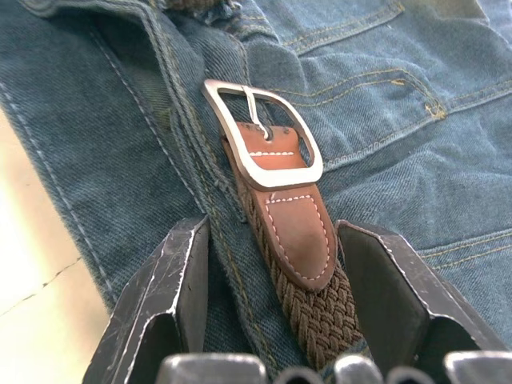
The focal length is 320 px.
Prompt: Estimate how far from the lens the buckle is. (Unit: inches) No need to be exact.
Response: 4 inches

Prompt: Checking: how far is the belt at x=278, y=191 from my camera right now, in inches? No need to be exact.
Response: 4 inches

